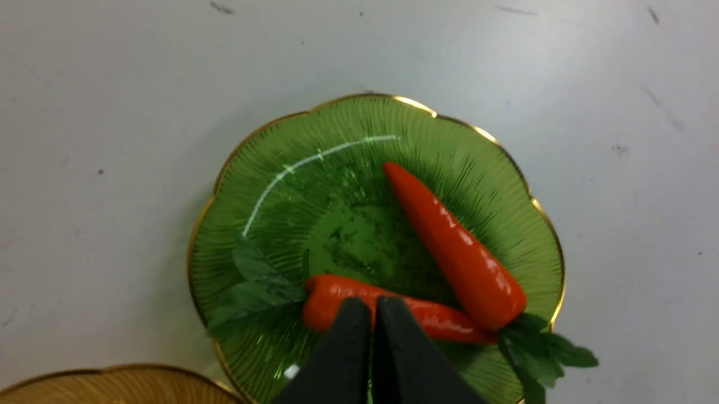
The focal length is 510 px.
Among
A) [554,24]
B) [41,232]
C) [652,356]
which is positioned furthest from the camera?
[554,24]

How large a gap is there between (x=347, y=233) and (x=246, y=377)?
0.125m

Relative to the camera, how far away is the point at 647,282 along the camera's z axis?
40.8 cm

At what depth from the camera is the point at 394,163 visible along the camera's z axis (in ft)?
1.264

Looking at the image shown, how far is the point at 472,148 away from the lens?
0.383m

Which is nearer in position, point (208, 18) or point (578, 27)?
point (208, 18)

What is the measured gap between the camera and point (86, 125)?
1.212ft

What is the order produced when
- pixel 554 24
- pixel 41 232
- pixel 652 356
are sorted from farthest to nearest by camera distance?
pixel 554 24
pixel 652 356
pixel 41 232

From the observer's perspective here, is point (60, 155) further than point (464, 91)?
No

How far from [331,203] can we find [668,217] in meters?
0.285

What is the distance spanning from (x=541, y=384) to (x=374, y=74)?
0.872 feet

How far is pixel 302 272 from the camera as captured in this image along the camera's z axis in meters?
0.364

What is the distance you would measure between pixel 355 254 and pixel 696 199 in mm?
302

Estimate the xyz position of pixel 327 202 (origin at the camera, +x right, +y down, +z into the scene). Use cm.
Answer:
(-2.6, -0.5, 38.1)

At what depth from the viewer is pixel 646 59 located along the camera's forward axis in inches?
18.75

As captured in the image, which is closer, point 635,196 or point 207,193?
point 207,193

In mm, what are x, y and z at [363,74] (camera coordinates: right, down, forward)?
(1, -111, 421)

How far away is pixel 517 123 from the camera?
0.432 m

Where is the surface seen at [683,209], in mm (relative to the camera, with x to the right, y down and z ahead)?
(273, 0, 434)

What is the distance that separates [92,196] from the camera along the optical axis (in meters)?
0.357

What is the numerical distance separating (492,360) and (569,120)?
0.224 meters

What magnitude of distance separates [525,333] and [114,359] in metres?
0.269

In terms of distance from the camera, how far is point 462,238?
352mm
